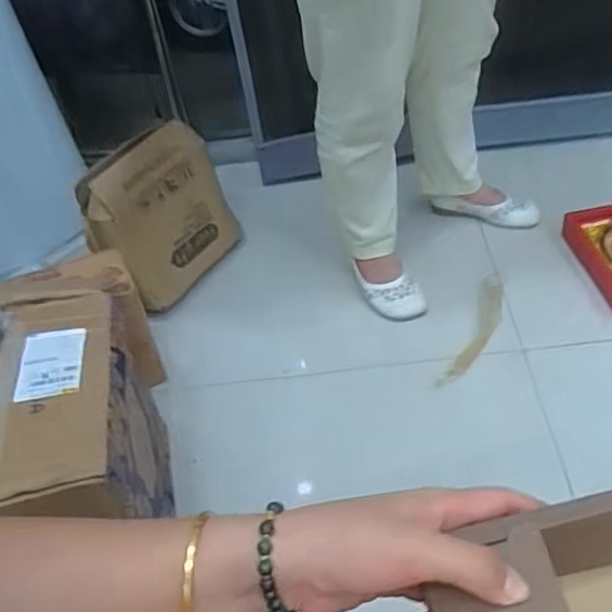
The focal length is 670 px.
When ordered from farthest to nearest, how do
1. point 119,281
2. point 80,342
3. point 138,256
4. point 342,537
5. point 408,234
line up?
point 408,234 > point 138,256 > point 119,281 > point 80,342 > point 342,537

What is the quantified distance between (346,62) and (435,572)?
3.021ft

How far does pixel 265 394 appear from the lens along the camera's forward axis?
1.273 m

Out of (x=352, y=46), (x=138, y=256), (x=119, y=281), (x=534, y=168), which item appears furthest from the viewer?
(x=534, y=168)

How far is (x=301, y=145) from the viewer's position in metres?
1.688

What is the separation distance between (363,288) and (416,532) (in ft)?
3.442

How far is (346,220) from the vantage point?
4.336 ft

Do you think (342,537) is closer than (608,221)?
Yes

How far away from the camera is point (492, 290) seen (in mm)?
1369

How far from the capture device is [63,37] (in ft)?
5.843

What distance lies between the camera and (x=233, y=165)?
1.886 m

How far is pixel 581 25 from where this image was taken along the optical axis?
6.377 feet

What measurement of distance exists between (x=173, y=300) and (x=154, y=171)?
278mm

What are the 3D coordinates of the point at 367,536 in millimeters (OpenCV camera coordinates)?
(31, 117, 331)

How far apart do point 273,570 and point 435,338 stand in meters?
0.971

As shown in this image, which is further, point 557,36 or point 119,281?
point 557,36

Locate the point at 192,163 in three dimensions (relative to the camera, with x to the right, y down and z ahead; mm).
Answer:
(-239, -302, 1476)

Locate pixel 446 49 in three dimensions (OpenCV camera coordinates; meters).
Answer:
(0.252, -0.455, 1.208)

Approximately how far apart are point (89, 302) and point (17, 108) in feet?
2.127

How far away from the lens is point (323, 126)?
1189 millimetres

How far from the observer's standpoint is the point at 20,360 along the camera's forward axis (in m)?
0.895

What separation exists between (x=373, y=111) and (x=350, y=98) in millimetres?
44

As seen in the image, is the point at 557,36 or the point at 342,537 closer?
the point at 342,537
